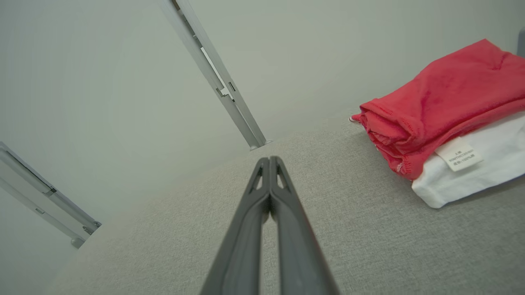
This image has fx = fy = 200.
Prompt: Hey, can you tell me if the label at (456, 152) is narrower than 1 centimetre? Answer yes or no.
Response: No

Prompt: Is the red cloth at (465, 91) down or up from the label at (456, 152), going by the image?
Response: Up

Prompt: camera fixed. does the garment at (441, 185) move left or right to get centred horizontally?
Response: Left

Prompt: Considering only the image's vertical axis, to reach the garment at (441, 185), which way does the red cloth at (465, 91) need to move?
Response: Down

